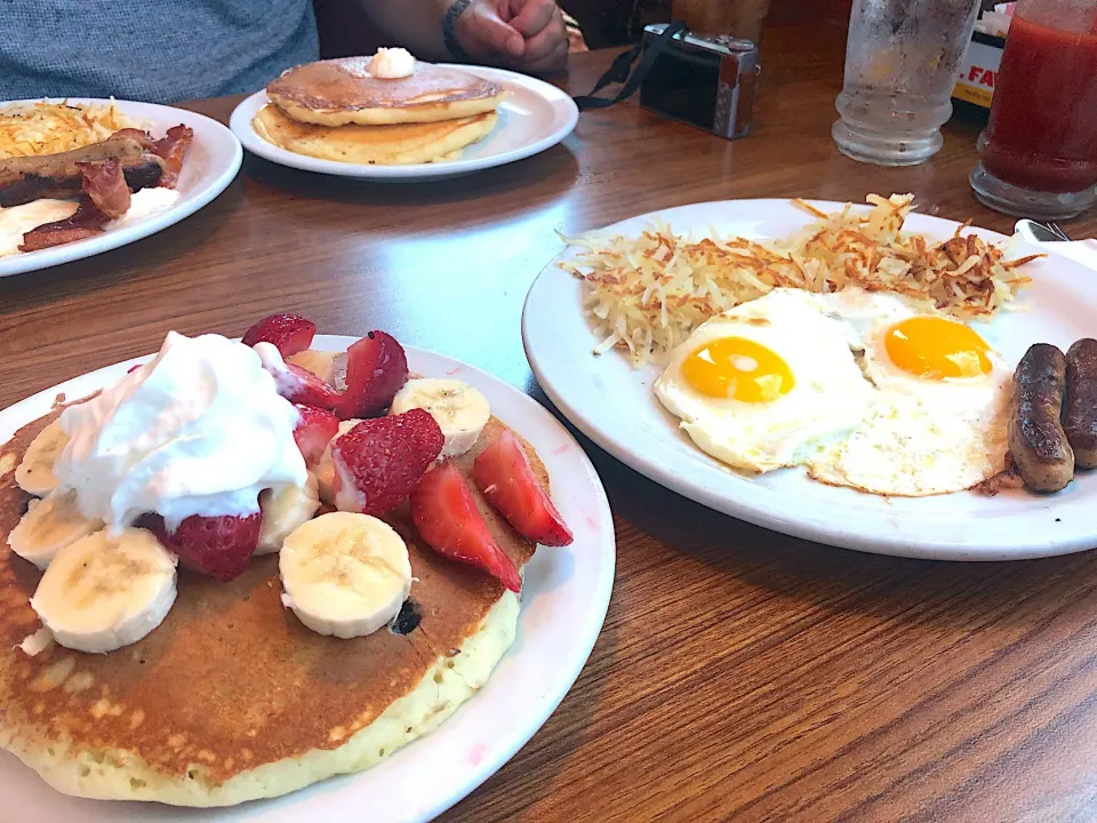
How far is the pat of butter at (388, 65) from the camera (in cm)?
58.3
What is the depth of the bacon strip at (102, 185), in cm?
44.7
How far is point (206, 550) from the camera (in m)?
0.23
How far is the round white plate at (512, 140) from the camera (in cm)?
57.0
